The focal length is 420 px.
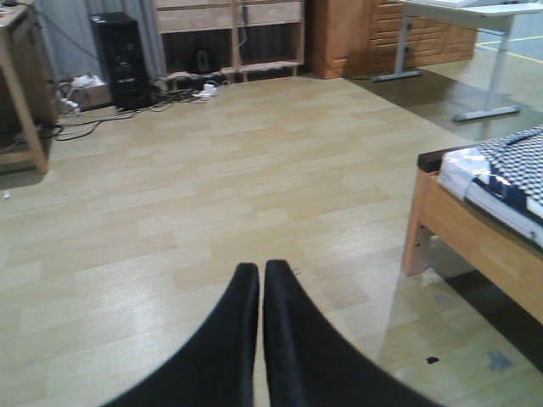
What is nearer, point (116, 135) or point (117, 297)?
point (117, 297)

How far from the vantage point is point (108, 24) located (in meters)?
2.731

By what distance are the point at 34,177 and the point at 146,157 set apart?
60.2 centimetres

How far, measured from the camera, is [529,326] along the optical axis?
1240mm

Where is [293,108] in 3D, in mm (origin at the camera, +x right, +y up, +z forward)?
(188, 495, 2663)

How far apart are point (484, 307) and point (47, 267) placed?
1.503 m

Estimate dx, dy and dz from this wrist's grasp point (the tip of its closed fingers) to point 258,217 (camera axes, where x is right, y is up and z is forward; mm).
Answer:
(-24, -91, 1510)

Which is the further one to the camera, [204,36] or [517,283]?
[204,36]

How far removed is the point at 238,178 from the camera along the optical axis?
6.297ft

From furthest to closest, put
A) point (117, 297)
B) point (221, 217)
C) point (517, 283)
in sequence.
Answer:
point (221, 217) → point (117, 297) → point (517, 283)

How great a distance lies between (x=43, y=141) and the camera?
8.505 ft

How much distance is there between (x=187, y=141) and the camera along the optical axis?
2.283m

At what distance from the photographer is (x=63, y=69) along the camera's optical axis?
123.89 inches

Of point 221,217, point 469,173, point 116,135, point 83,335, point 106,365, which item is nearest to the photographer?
point 469,173

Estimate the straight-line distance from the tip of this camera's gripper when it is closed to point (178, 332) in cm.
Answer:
113.1

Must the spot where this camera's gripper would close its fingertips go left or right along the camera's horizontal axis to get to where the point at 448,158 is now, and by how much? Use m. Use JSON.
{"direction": "right", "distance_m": 0.503}

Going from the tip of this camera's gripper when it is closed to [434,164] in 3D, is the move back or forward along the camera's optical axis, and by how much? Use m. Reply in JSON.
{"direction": "forward", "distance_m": 0.960}

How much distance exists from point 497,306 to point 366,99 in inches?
80.46

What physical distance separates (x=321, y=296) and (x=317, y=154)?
0.976 metres

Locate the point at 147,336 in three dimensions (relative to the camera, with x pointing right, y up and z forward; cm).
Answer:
(-32.3, -41.2, 116.0)

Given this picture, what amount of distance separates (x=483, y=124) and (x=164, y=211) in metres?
2.054

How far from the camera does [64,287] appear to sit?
1.454 m

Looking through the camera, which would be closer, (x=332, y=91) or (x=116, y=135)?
(x=116, y=135)

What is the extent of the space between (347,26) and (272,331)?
3.622 m

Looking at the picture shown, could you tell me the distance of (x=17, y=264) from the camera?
1.574 m

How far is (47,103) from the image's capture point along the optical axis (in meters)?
2.782

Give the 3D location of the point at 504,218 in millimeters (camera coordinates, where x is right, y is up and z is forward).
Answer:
(566, -75, 1001)
